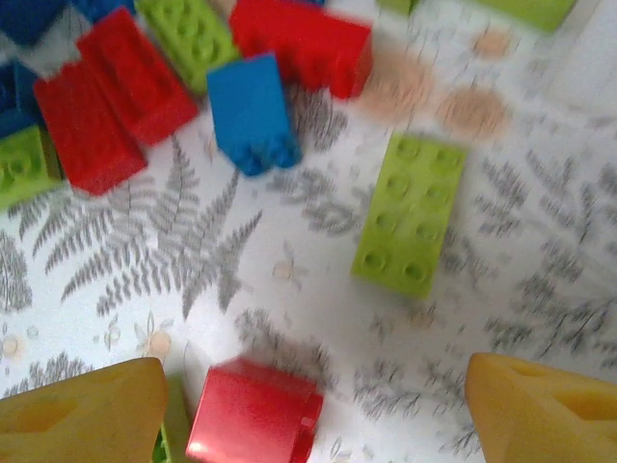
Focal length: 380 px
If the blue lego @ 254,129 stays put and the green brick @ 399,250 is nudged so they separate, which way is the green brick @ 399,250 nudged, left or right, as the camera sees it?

right

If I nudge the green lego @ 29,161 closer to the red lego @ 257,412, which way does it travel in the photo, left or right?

right

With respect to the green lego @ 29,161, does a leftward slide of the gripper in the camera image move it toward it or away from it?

toward it

